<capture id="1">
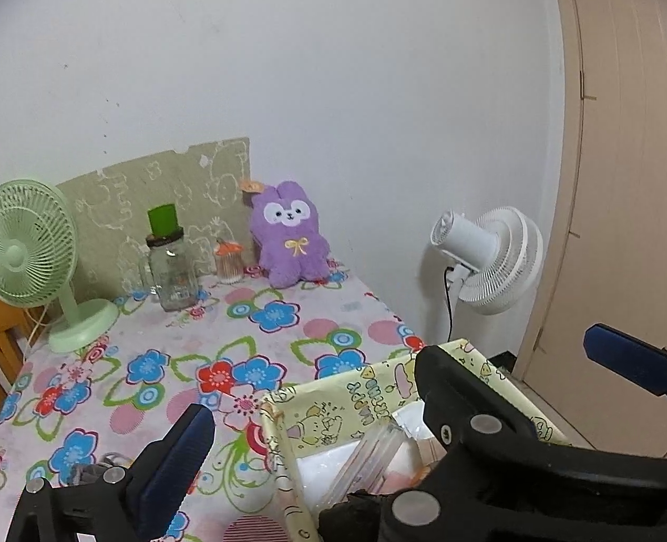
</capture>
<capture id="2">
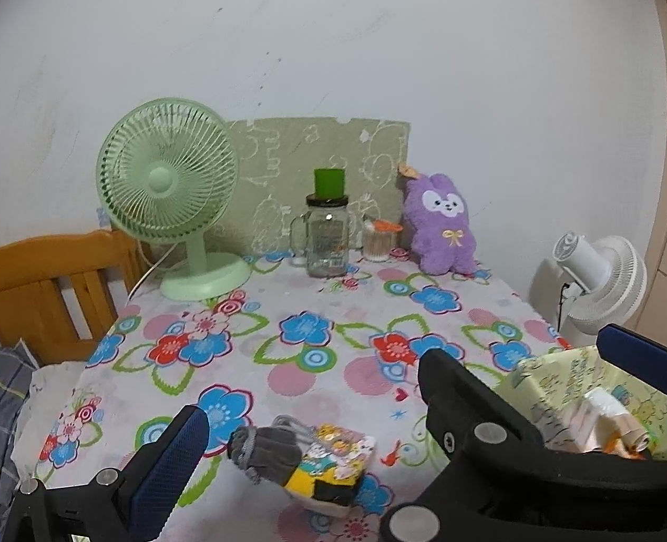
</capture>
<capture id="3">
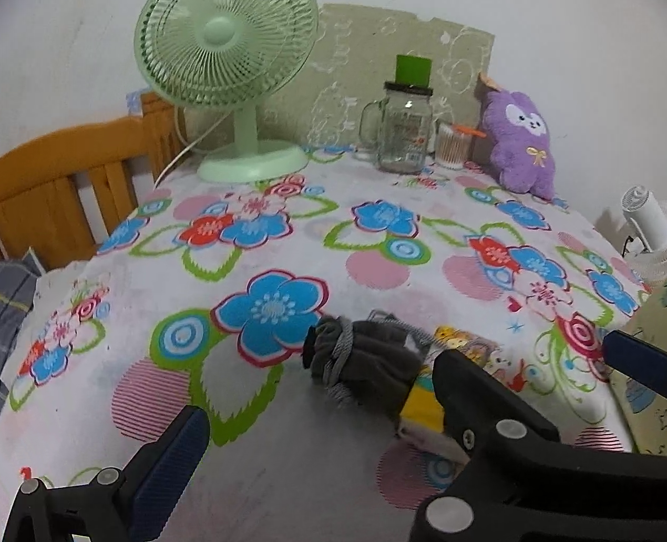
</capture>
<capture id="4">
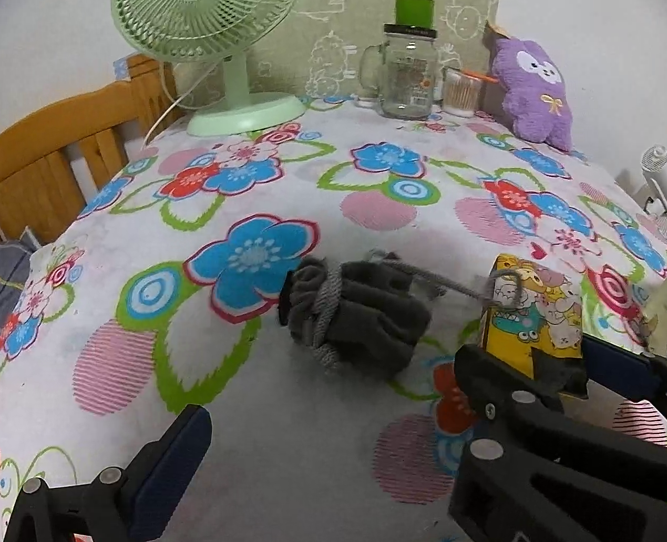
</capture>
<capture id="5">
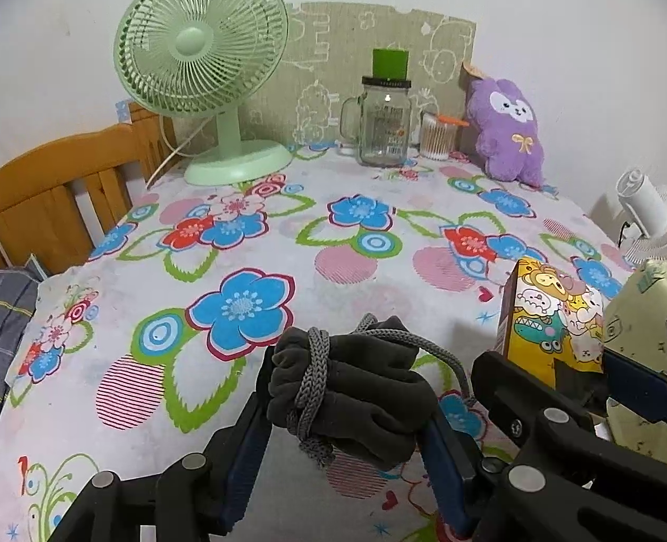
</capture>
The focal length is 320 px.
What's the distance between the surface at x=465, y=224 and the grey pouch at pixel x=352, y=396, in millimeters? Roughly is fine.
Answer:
Roughly 299mm in a straight line.
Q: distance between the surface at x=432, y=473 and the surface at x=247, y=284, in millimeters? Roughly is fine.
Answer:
Best guess: 210mm.
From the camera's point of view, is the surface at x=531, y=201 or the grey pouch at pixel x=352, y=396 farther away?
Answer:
the surface at x=531, y=201
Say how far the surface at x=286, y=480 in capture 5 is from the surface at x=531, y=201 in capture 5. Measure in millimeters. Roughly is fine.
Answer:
approx 479mm
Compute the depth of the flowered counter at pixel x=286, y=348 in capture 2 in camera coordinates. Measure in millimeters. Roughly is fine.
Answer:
Maybe 388mm.
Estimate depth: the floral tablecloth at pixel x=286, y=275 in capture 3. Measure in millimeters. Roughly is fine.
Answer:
I'd estimate 258mm.
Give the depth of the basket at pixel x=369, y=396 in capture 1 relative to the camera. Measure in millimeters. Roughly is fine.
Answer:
Somewhere near 256mm.
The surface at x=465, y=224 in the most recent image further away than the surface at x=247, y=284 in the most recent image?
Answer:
Yep.
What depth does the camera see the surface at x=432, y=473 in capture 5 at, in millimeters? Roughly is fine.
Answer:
Approximately 78mm.
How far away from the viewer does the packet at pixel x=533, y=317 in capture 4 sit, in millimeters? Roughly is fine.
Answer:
Depth: 118mm.
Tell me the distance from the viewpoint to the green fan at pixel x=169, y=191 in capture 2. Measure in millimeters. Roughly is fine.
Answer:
Close to 384mm.
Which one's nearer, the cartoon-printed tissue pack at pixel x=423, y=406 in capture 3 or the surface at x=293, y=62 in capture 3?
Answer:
Pretty sure it's the cartoon-printed tissue pack at pixel x=423, y=406 in capture 3.
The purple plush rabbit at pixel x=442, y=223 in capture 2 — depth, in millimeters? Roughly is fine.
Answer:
Roughly 582mm.
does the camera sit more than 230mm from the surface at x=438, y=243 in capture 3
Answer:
Yep.
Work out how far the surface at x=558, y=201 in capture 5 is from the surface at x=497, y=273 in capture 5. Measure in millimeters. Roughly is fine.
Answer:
302mm or so.
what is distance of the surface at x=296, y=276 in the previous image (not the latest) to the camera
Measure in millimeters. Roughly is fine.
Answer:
The surface at x=296, y=276 in the previous image (not the latest) sits about 129mm away.
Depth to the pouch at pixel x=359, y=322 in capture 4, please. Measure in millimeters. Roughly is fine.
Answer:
About 118mm.
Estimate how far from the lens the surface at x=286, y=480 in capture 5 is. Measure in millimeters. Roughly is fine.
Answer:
Estimated at 136mm.
